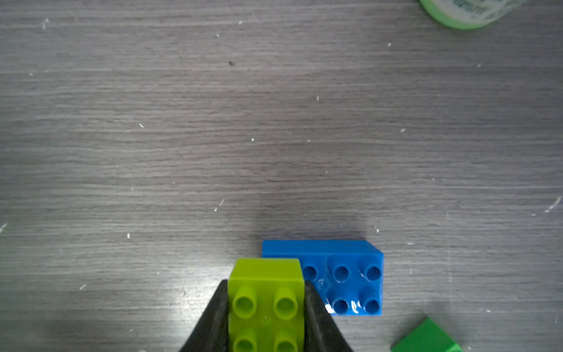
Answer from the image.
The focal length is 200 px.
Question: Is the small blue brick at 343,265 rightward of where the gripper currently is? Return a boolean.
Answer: true

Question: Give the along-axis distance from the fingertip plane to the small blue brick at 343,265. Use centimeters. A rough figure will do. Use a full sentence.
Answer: The fingertips would draw level with the small blue brick at 343,265 after a forward move of 1 centimeter.

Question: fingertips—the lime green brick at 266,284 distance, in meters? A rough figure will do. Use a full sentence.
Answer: Right now, the lime green brick at 266,284 is 0.02 meters from the gripper tips.

